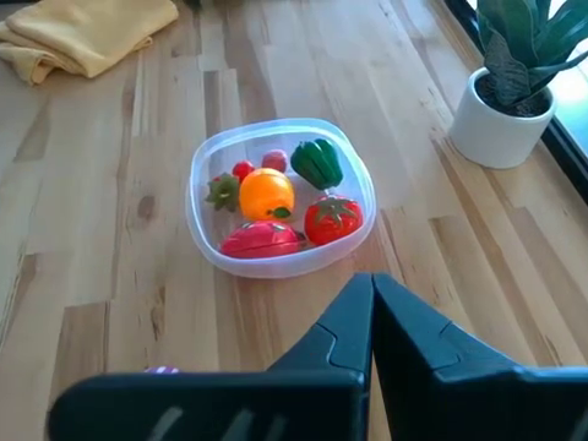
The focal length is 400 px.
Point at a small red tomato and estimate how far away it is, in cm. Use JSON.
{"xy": [333, 214], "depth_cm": 37.4}
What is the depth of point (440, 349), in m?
0.065
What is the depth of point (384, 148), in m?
0.481
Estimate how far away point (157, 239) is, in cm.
40.2
